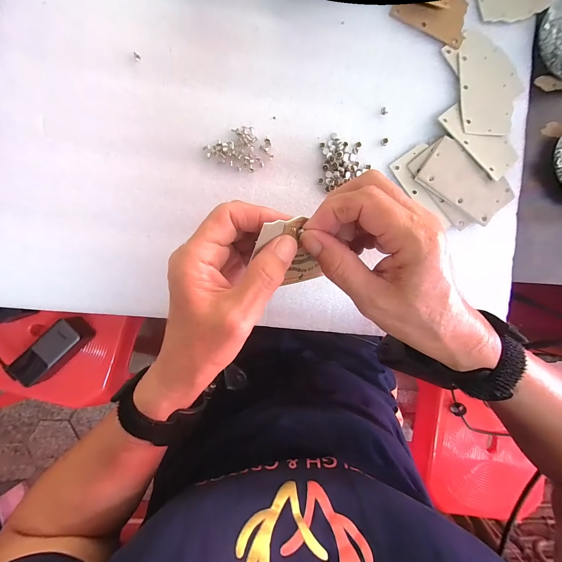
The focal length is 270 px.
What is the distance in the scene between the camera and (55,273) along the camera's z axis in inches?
9.75

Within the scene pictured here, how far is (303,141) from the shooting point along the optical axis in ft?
0.88

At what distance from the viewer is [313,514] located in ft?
0.60

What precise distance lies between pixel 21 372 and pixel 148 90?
1.746 ft

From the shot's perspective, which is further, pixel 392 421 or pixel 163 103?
pixel 392 421

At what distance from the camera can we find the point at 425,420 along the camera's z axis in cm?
59.3

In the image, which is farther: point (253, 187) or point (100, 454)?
point (253, 187)

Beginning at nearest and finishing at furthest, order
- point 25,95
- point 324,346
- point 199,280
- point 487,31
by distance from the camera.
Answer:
point 199,280
point 25,95
point 487,31
point 324,346

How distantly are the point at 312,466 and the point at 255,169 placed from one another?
10.66 inches

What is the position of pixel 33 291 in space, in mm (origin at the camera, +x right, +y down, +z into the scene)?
(-227, 10, 245)

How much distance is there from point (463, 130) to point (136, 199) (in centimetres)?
33.1

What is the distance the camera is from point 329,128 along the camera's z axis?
267mm

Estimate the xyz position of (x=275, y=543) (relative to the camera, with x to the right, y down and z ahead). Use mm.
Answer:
(-3, 163, 165)

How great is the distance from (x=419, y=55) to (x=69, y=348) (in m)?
0.68

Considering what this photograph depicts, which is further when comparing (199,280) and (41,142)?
(41,142)

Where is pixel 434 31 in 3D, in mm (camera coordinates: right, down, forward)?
(157, -256, 273)

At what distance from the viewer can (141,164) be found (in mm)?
260

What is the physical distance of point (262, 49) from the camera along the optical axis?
26.3 cm

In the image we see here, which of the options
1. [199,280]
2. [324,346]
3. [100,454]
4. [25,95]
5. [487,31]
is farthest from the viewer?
[324,346]

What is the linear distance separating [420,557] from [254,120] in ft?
1.17

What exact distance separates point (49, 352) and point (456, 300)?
2.050 ft

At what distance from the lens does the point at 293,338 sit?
434mm

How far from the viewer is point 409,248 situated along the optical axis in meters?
0.15
